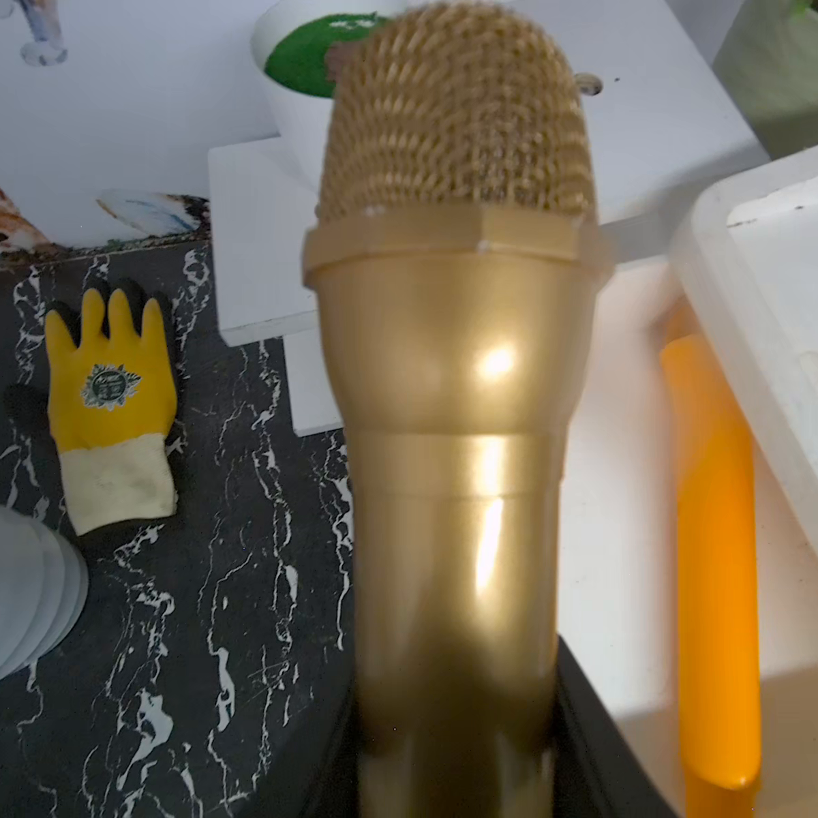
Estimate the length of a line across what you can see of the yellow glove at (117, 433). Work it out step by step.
Real span ≈ 21.2 cm
Edge pixels: (92, 290), (132, 519)
Span in pixels = √((132 - 92)² + (519 - 290)²) = 232 px
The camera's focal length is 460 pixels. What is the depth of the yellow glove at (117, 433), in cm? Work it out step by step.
Distance from the camera = focal length · real span / span in pixels = 460 · 21.2 / 232 = 42.0 cm
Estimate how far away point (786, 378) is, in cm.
18.0
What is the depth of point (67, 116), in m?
0.388
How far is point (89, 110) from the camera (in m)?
0.387
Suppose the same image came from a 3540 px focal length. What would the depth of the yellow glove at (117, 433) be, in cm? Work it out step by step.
Distance from the camera = focal length · real span / span in pixels = 3540 · 21.2 / 232 = 323.5 cm
